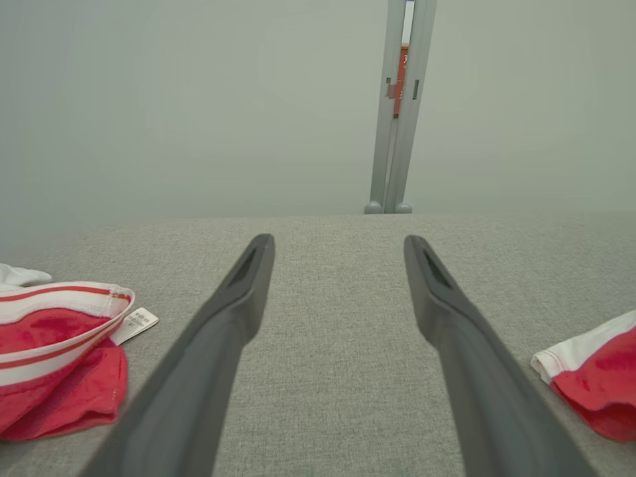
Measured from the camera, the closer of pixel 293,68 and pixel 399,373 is pixel 399,373.
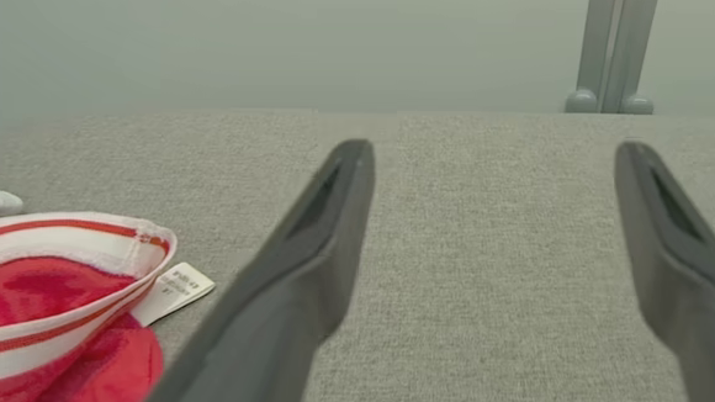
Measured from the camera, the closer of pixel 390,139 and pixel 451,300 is pixel 451,300.
